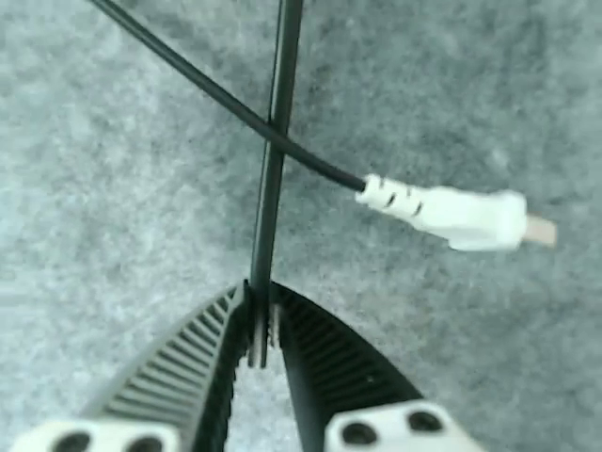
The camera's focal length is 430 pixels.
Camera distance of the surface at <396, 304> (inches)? It's 5.8 in away.
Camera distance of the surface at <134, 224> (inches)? It's 5.7 in away.
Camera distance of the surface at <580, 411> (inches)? It's 6.2 in away.
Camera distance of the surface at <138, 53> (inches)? It's 5.0 in away.
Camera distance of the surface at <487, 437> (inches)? It's 6.5 in away.
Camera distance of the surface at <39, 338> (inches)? It's 6.4 in away.
